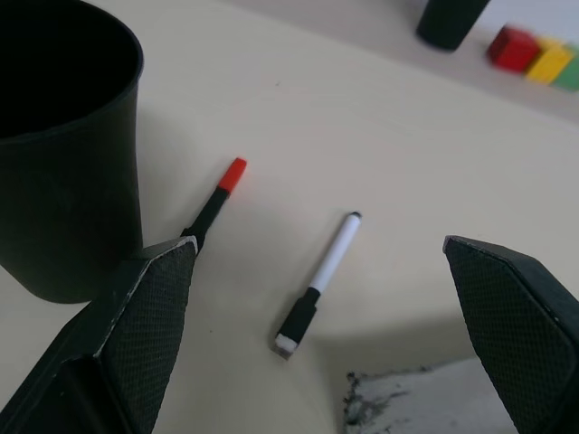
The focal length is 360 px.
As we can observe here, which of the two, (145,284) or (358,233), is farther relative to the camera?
(358,233)

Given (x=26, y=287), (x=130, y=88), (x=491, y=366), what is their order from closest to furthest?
(x=491, y=366) → (x=130, y=88) → (x=26, y=287)

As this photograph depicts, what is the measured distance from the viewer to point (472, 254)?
88 millimetres

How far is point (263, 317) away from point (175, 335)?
11.9 cm

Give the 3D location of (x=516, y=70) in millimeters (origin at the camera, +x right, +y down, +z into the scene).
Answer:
(331, -215, 514)

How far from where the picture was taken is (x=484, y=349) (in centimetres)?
8.2

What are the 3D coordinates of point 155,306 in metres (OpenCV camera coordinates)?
(-0.028, 0.019, 0.074)

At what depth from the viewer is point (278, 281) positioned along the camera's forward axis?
0.217 m

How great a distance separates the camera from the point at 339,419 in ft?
0.572

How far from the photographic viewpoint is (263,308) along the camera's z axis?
0.667 feet

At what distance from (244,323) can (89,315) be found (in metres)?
0.139

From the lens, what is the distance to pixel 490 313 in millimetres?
79

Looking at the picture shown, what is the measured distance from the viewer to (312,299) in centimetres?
20.0

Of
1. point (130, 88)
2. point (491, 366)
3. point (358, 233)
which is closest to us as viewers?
point (491, 366)

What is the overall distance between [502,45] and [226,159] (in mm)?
457

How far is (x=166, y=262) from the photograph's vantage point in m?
0.082

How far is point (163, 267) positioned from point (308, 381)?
0.433ft

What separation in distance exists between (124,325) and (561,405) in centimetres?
7.7

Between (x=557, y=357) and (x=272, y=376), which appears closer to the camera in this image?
(x=557, y=357)

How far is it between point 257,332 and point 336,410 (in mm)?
56

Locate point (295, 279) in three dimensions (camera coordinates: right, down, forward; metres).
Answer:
(0.004, 0.038, 0.221)

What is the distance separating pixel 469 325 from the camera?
9.0 centimetres

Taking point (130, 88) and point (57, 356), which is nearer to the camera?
point (57, 356)
